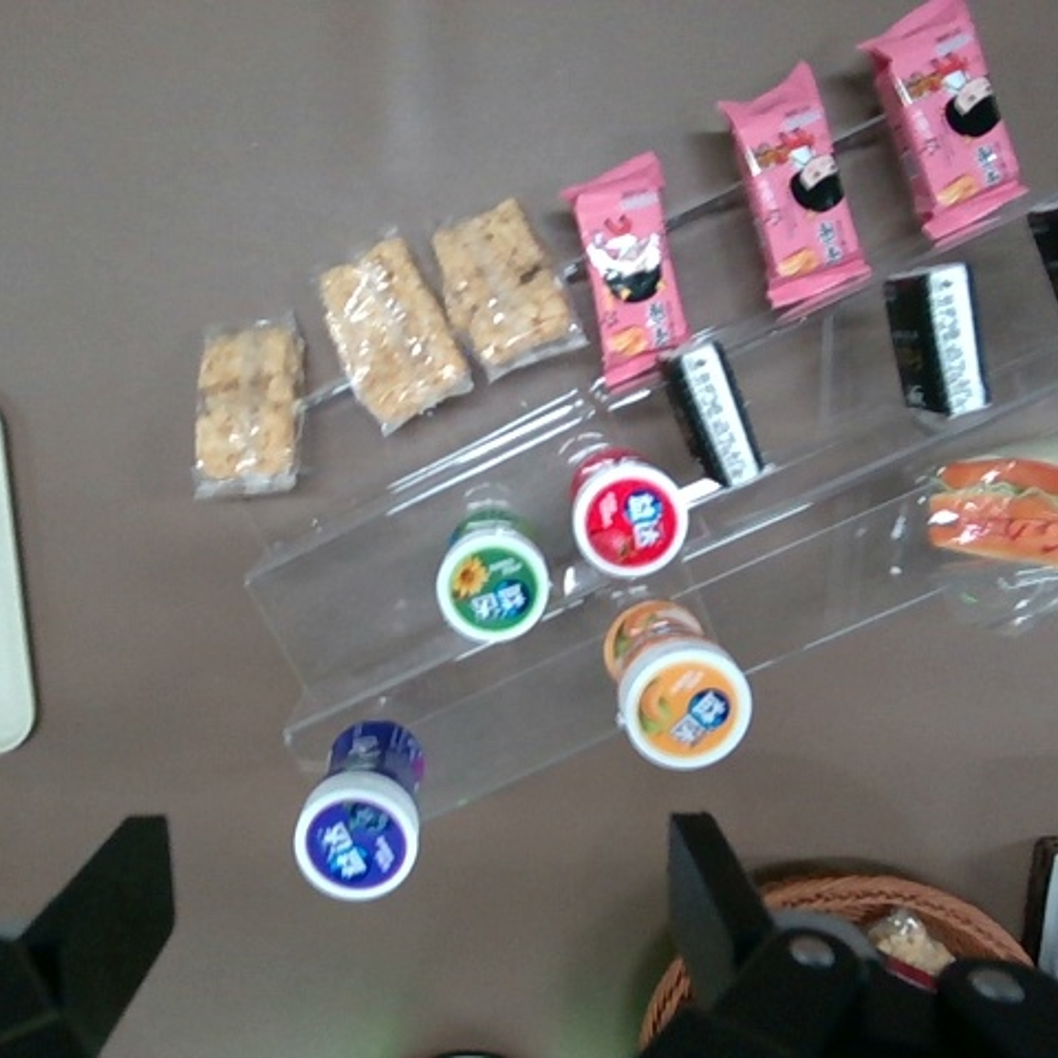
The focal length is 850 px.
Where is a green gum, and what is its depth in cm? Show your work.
Position in the image: (494, 583)
Endpoints: (493, 523), (493, 642)
Size in pixels = 642 - 523 = 119 px
Actual size ~ 6.0 cm
Distance = focal length * actual size / size in pixels = 850 * 6.0 / 119 = 42.9 cm
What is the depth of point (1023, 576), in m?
0.41
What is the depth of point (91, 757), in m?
0.62
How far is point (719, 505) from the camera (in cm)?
58.1
